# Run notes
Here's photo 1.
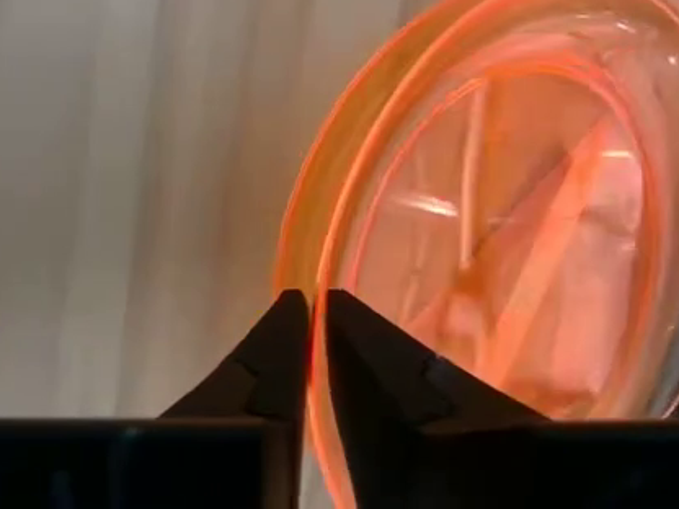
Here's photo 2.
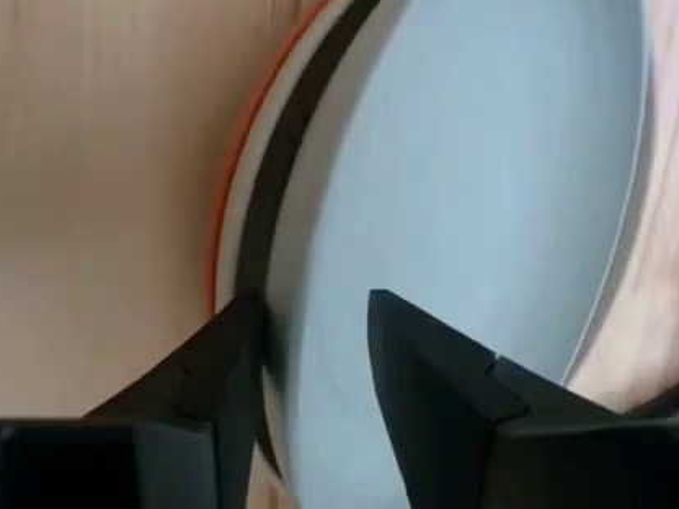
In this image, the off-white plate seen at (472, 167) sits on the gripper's right.
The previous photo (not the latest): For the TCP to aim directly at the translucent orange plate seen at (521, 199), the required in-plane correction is 6.0 cm to the right and 0.8 cm up.
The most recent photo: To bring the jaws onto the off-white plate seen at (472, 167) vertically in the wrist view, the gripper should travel 0.7 cm up.
